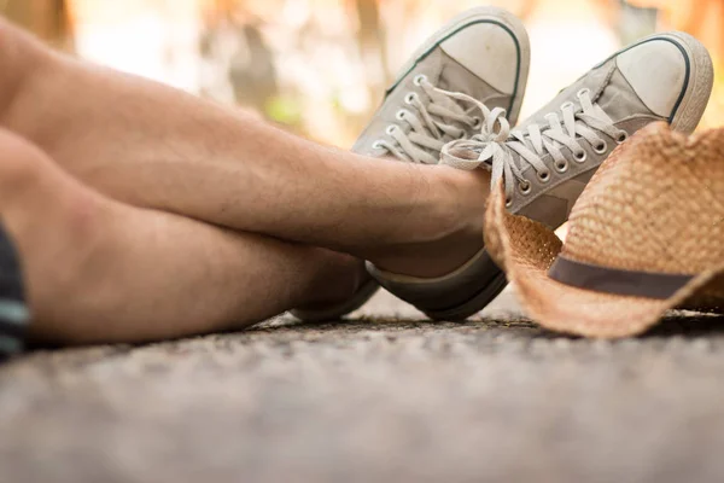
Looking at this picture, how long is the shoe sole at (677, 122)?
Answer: 258mm
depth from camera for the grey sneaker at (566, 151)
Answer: 690mm
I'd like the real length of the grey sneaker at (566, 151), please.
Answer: 276mm
